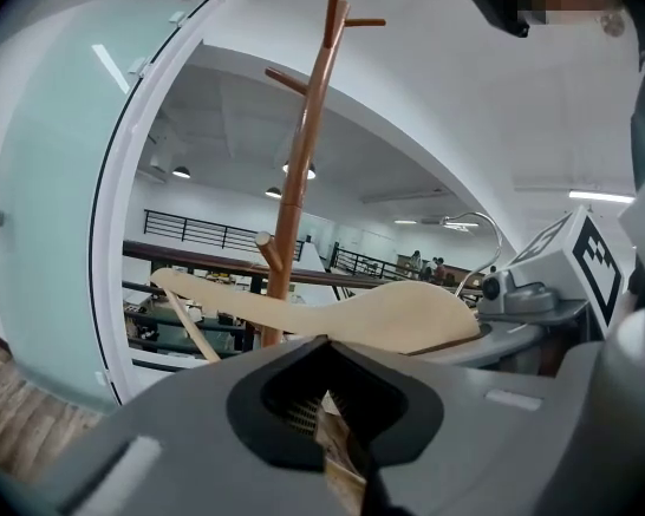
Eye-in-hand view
depth reading for the brown coat rack located at (300, 152):
0.23 m
point-to-point distance the surface at (228, 145)–the brown coat rack located at (300, 152):
6.17 m
camera range to the surface at (191, 138):
3.87 m
closer one (the surface at (272, 293), the surface at (193, 118)):
the surface at (272, 293)
the surface at (398, 93) camera depth:
1.11 m
greater camera distance (the surface at (268, 334), the surface at (232, 221)):
the surface at (232, 221)
d(the surface at (398, 93), the surface at (193, 118)):
4.82 m
the surface at (228, 145) range from camera:
4.59 m
